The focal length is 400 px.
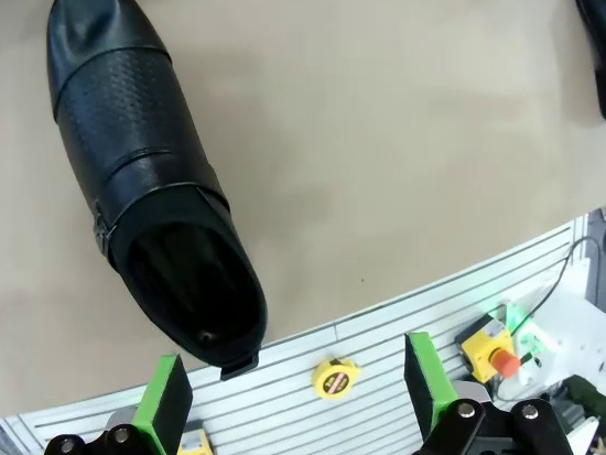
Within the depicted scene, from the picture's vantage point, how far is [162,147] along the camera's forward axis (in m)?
0.200

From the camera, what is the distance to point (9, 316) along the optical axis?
261 mm

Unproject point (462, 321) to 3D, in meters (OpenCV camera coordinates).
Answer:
(0.257, 0.149, 0.599)

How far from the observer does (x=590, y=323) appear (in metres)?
0.540

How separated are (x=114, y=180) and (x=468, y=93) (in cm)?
29.7

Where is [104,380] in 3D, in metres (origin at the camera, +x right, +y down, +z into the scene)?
(-0.174, 0.134, 0.303)

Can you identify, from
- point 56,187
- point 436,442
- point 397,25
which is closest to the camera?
point 436,442

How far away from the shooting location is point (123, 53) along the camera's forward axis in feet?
0.657

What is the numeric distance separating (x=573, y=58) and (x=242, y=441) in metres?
0.683

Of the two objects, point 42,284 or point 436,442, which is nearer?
point 436,442

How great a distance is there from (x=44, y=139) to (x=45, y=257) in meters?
0.089

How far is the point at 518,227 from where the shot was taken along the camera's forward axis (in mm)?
392

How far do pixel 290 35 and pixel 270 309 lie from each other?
0.217 m

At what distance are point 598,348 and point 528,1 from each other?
1.683 ft

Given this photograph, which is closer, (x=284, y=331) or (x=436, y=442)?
(x=436, y=442)

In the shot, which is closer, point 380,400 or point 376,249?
point 376,249

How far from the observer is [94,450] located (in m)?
0.092

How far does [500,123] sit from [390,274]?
0.595 ft

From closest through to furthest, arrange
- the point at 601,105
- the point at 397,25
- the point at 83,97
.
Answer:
the point at 83,97 < the point at 397,25 < the point at 601,105

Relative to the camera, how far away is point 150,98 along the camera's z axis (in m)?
0.205

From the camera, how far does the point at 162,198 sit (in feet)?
0.612

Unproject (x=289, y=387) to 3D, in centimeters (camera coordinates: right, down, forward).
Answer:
(-1.9, 22.7, 53.9)

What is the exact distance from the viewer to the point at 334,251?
332 millimetres
